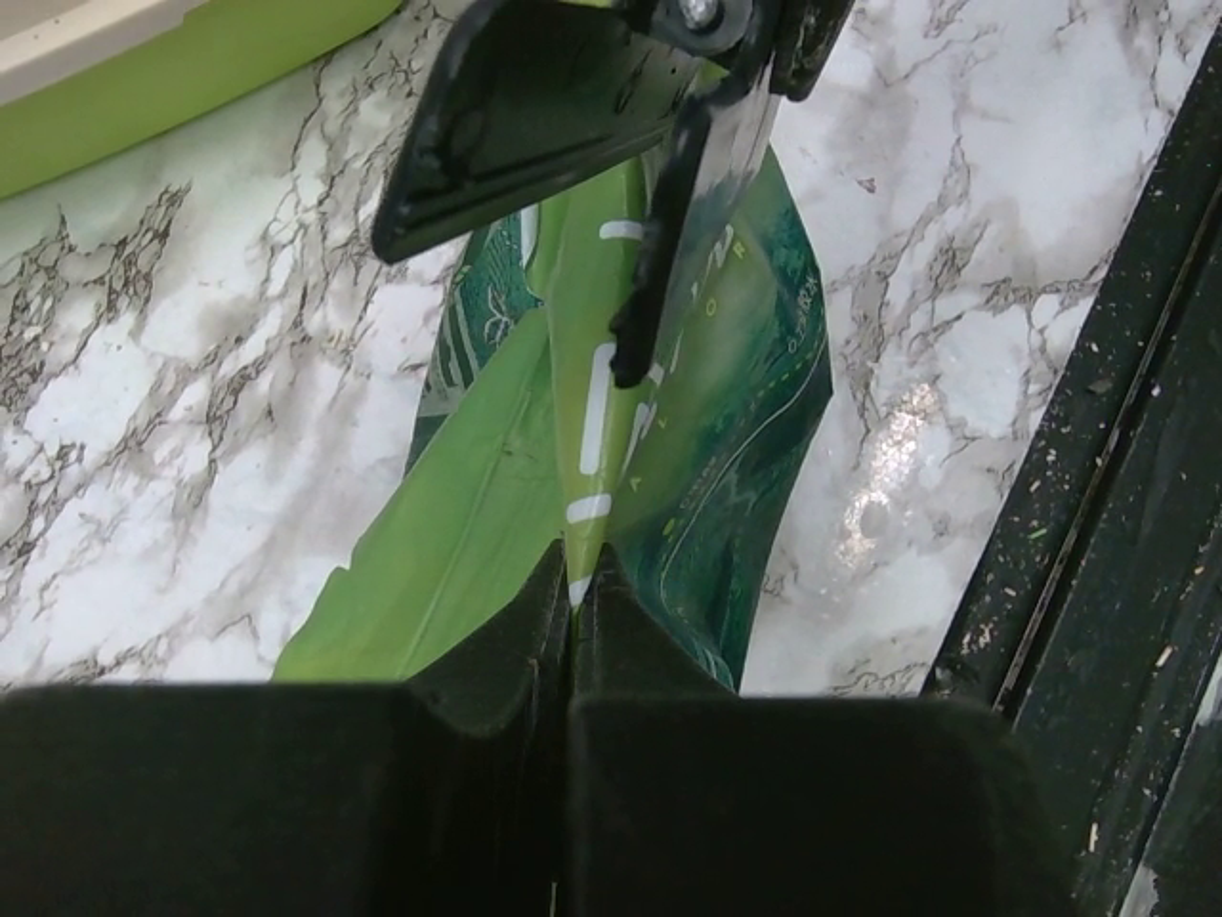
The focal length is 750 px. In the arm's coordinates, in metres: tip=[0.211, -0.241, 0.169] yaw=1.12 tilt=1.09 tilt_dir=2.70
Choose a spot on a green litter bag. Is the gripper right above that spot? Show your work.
Green litter bag: pixel (673, 469)
Going straight down, the gripper lands at: (584, 562)
Gap right in the picture: about 0.019 m
Gap up in the picture: about 0.023 m
Picture right, in the arm's axes = (cos(yaw), sin(yaw)) = (cos(1.12), sin(1.12)) = (0.436, 0.900)
Picture up, in the arm's axes = (-sin(yaw), cos(yaw)) = (-0.900, 0.436)
Move = gap right * picture right + gap up * picture up = 0.019 * (0.436, 0.900) + 0.023 * (-0.900, 0.436) = (-0.012, 0.027) m
Goal = tip + move = (0.211, -0.241) + (-0.012, 0.027) = (0.199, -0.214) m
Distance to move = sqrt((-0.012)^2 + 0.027^2) = 0.030 m
Lined up (within 0.02 m)? 0.030 >= 0.02, so no
